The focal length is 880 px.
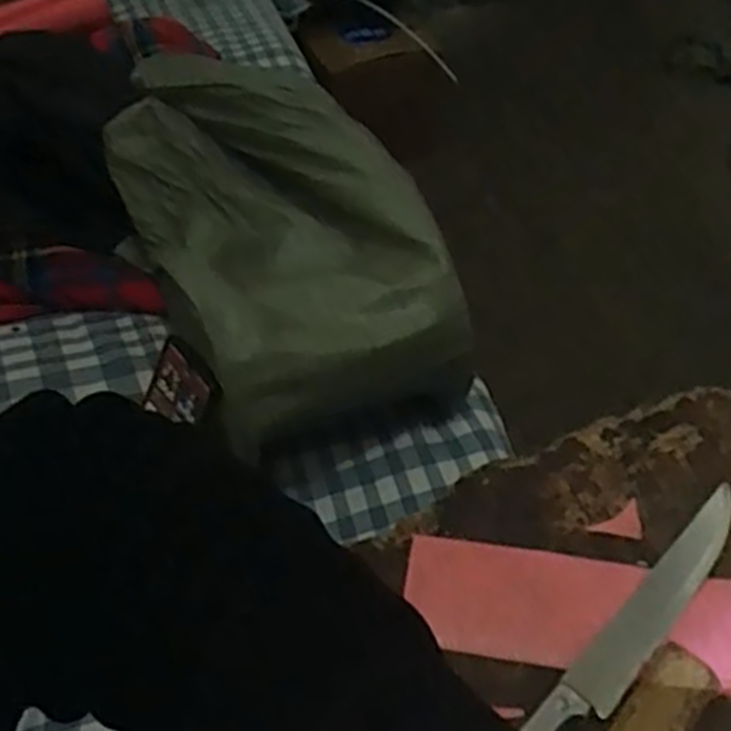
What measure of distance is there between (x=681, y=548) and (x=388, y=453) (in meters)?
0.337

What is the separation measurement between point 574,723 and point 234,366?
37.6 centimetres

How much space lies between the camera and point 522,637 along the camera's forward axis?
520mm

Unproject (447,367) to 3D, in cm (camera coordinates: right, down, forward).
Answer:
(7.5, 0.2, 79.9)

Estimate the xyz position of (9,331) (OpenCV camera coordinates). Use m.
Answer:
(-0.395, -0.038, 0.965)

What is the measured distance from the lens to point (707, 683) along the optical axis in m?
0.495

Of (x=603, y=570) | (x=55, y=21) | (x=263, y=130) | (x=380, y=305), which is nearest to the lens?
(x=603, y=570)

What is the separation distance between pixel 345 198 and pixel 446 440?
0.827 feet

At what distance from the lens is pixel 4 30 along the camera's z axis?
125.1 cm

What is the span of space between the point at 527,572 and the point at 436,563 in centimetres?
5.6

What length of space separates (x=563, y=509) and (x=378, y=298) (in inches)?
10.48

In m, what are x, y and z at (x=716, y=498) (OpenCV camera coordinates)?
(0.229, 0.087, 0.576)

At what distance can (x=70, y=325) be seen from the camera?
38.23 inches

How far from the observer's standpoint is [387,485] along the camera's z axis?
81.8cm

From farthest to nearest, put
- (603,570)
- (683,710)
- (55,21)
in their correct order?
(55,21) → (603,570) → (683,710)

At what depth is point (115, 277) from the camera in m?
0.966

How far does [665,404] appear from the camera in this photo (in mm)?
630

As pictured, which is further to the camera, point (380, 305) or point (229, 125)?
point (229, 125)

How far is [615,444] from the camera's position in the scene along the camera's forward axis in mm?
608

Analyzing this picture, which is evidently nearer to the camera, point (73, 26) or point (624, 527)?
point (624, 527)

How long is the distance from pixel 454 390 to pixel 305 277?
17.8cm

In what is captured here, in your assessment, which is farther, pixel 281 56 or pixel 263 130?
pixel 281 56

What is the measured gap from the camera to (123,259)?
983 millimetres
